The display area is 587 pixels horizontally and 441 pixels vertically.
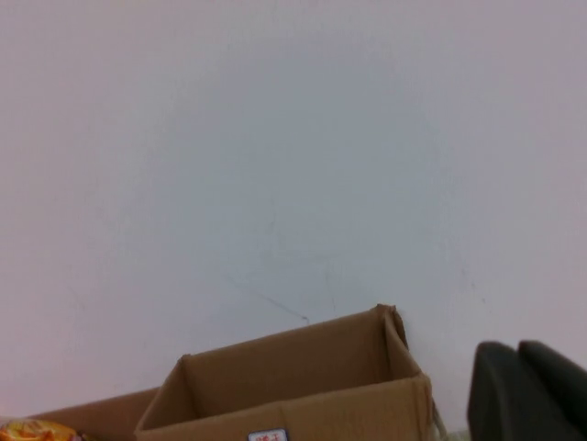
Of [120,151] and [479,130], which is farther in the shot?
[120,151]

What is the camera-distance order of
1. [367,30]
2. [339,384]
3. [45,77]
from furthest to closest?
[339,384]
[45,77]
[367,30]

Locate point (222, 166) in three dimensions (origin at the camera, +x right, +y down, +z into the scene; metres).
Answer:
(-0.080, -0.077, 0.640)

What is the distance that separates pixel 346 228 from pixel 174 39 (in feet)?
0.92

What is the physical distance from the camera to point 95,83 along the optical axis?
627 mm

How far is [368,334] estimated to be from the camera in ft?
2.22

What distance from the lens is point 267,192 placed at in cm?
64.3

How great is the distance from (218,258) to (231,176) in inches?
4.01

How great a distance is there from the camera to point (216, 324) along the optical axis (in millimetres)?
695

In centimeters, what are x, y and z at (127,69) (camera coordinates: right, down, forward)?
(-18.2, -18.1, 62.0)

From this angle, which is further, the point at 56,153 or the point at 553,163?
the point at 56,153

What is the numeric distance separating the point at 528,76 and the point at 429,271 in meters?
0.23

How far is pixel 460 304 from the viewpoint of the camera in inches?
25.86

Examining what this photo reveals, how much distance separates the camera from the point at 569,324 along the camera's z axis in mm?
653

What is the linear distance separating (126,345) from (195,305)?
10.9cm

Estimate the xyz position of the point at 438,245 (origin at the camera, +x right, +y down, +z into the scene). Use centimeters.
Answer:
(16.9, 1.4, 63.9)

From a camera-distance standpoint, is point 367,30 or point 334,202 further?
point 334,202

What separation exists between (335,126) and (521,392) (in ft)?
1.78

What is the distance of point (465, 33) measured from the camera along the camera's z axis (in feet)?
1.90

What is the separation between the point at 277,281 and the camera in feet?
2.20

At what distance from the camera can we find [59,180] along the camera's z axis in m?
0.66

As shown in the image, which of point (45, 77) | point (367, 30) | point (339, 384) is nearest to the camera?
point (367, 30)

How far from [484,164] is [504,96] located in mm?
74
